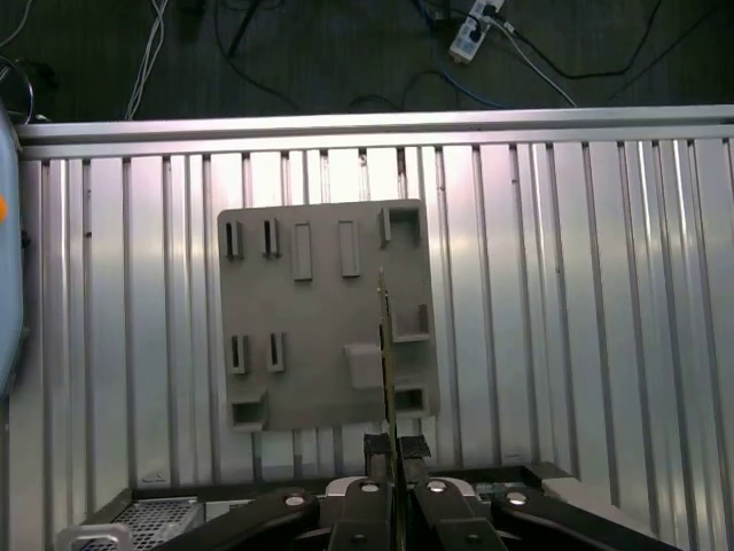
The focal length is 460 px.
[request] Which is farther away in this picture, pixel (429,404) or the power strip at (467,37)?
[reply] the power strip at (467,37)
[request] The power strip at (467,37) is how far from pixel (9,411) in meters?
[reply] about 1.427 metres
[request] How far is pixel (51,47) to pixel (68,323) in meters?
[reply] about 1.324 metres
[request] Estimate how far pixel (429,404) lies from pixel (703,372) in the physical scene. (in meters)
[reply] about 0.300 metres
